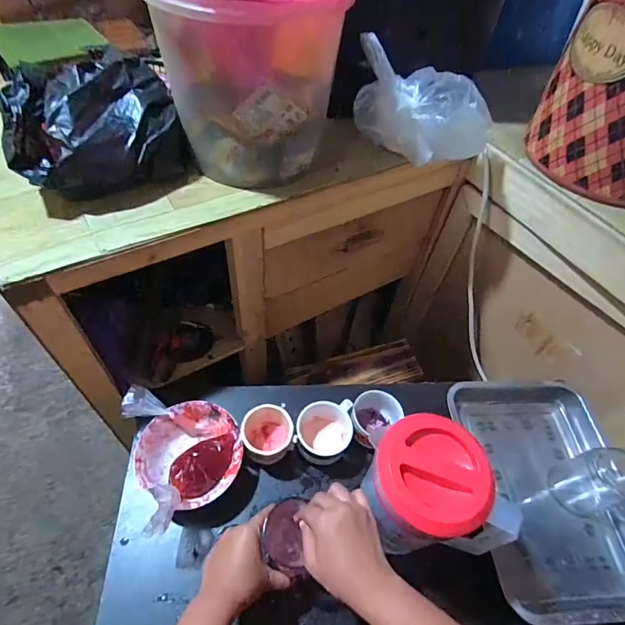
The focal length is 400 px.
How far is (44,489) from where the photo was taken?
131.4 centimetres

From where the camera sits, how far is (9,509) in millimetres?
1288

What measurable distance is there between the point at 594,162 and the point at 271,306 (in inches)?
23.07

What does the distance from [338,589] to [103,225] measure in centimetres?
51.6

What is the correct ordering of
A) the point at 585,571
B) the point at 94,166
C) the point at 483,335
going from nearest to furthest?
the point at 94,166, the point at 585,571, the point at 483,335

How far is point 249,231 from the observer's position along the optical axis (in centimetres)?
61.8

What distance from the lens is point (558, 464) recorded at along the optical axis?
0.693 meters

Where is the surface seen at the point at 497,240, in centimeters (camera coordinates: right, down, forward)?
(37.1, -14.4, 81.3)

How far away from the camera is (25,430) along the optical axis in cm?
143.6

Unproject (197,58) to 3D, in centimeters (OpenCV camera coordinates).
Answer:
(-13.5, -29.9, 47.5)

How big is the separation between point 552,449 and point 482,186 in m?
0.497

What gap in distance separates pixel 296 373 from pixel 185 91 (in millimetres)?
557

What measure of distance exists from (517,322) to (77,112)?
0.855 m

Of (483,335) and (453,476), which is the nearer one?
(453,476)

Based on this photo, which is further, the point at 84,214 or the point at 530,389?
the point at 530,389

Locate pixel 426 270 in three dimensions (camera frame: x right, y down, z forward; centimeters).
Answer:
(28.5, -10.4, 101.4)

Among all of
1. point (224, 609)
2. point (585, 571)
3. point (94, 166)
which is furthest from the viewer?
point (585, 571)

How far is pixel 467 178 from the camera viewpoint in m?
0.811

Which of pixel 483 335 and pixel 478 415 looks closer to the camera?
pixel 478 415

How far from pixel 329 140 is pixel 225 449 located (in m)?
0.512

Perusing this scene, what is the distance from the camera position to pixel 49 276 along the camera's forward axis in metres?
0.491

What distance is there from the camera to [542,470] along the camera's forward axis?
0.689 m

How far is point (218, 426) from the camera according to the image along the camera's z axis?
0.645 m
